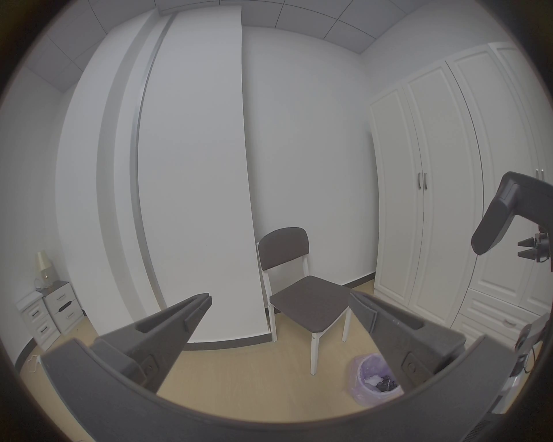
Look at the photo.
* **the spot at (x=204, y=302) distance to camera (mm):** 83
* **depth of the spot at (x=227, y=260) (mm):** 774
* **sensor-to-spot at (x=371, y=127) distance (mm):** 976
